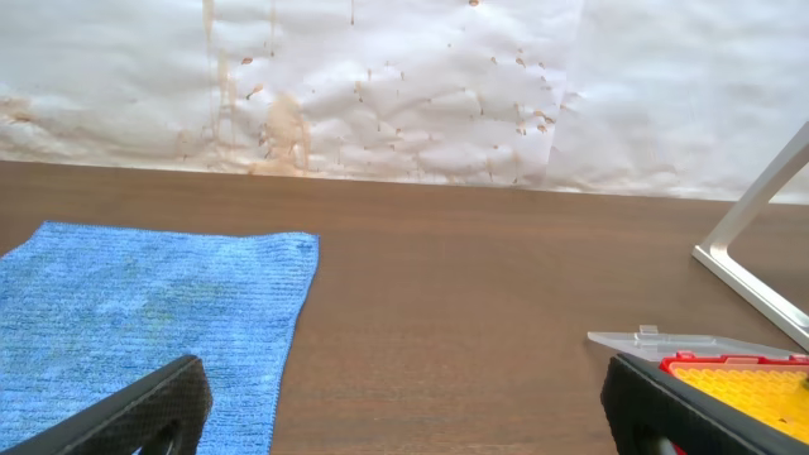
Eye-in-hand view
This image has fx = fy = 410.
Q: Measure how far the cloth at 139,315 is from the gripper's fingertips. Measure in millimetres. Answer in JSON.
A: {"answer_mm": 326}
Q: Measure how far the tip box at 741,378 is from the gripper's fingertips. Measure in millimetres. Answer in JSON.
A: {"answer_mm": 304}
